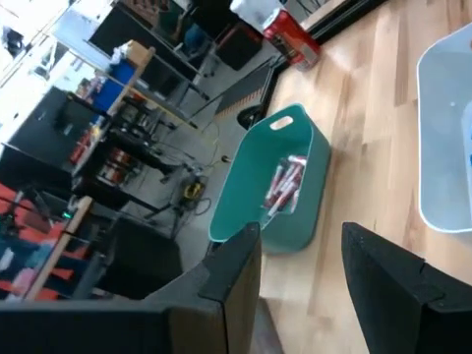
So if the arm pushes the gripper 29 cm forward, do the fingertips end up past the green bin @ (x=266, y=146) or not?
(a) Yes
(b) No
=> (b) No
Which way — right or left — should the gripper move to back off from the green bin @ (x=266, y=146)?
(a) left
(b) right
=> (b) right
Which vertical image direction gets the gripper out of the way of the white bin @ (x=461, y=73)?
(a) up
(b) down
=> (b) down
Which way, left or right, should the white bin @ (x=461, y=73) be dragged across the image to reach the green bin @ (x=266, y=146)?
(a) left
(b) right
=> (a) left
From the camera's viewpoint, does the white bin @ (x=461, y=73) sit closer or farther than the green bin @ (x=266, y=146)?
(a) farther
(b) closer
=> (b) closer
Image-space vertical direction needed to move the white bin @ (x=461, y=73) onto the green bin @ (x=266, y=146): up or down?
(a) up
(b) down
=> (b) down
